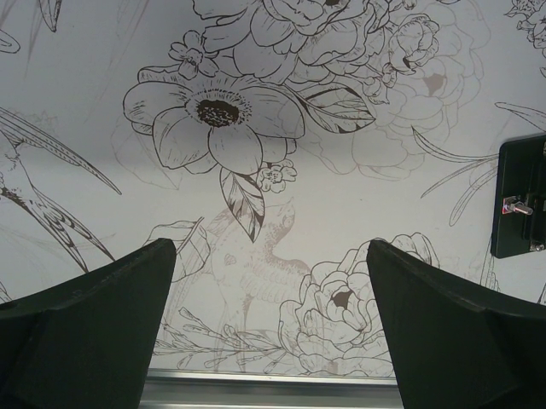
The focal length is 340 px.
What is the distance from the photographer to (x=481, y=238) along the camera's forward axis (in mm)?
241

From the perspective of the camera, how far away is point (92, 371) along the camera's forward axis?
3.39 inches

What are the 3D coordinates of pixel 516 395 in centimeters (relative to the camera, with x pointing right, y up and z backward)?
(4.5, -3.5, -6.1)

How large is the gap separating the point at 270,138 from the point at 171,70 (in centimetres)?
6.5

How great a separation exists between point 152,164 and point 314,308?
0.487ft

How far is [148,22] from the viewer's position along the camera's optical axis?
0.169m

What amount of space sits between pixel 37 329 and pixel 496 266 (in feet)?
0.937

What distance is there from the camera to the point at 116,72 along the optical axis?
17.5cm

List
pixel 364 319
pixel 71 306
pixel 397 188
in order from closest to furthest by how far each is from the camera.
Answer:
pixel 71 306, pixel 397 188, pixel 364 319

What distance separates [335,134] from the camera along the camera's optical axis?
201mm

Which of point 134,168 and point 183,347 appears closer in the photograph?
point 134,168

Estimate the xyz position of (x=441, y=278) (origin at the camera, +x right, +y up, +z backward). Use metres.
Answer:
(0.048, -0.021, -0.095)

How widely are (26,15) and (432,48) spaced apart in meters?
0.214

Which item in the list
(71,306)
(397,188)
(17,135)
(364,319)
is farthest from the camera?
(364,319)

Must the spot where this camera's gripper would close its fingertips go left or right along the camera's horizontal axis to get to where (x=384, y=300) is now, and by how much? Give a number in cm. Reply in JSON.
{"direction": "right", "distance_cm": 4.9}

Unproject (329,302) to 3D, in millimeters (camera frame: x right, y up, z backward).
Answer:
(41, -70, -242)

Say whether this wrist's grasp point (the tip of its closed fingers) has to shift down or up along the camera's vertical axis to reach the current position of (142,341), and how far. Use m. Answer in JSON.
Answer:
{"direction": "down", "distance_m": 0.030}

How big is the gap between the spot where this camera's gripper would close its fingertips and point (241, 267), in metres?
0.078

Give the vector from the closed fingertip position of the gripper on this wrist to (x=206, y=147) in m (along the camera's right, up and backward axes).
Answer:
(-0.032, 0.052, -0.044)

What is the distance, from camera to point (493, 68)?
0.200m

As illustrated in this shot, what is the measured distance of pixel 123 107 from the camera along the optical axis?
0.593 ft

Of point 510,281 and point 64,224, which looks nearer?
point 64,224

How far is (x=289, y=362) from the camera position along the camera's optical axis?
0.255 m

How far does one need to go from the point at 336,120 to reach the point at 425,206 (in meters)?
0.087

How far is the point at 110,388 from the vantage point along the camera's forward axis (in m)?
0.095

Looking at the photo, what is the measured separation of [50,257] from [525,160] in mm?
312
